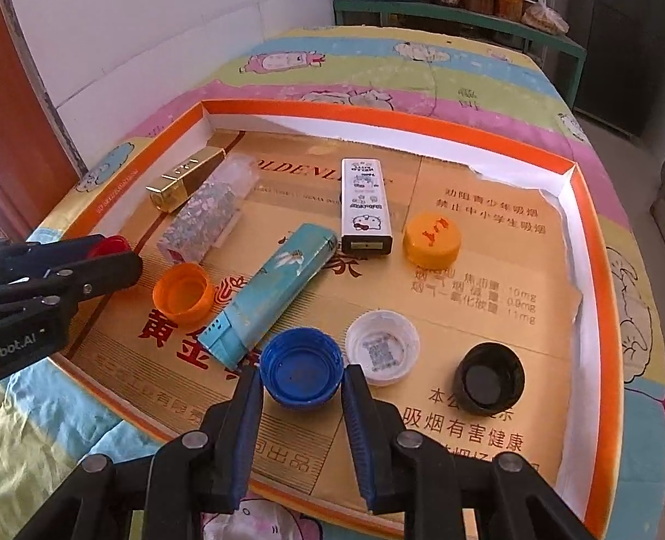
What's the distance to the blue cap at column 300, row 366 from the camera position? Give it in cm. Around 12 cm
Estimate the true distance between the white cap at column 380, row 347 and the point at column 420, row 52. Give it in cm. Around 47 cm
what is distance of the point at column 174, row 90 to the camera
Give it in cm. Around 36 cm
